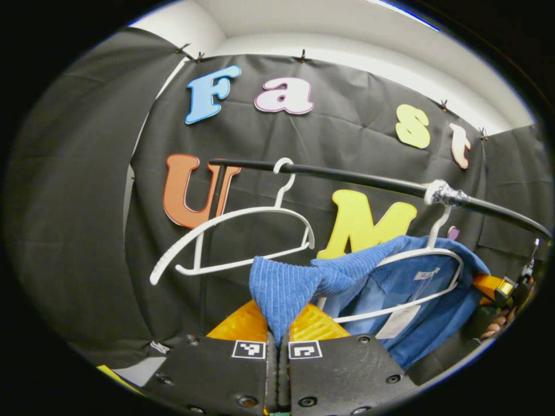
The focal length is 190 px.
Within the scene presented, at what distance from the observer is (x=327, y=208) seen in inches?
21.57

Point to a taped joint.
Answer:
(443, 193)

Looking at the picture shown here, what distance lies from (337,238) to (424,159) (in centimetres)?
49.7

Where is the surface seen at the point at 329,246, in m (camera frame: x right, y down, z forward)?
(0.160, 0.135, 0.544)

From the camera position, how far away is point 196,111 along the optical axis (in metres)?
0.551

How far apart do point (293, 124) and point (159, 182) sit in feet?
1.734

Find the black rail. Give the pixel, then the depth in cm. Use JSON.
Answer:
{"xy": [350, 178], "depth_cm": 21.0}

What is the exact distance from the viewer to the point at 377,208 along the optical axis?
1.742ft

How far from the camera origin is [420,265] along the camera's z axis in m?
0.147

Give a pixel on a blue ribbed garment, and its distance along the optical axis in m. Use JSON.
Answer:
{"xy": [402, 283], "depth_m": 0.152}

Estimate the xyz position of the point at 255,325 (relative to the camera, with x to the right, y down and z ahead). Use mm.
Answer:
(-13, 77, 86)

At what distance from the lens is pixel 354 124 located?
53.5cm

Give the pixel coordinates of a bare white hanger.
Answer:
[235,237]

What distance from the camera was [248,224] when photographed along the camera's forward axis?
22.46 inches

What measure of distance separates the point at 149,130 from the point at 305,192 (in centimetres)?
66.9

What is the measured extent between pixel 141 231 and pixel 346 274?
779 millimetres

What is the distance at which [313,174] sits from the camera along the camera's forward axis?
9.56 inches

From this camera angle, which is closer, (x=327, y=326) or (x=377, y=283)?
(x=327, y=326)

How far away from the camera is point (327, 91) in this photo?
0.533 meters

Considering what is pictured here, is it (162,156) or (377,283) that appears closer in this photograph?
(377,283)

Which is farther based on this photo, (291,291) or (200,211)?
(200,211)
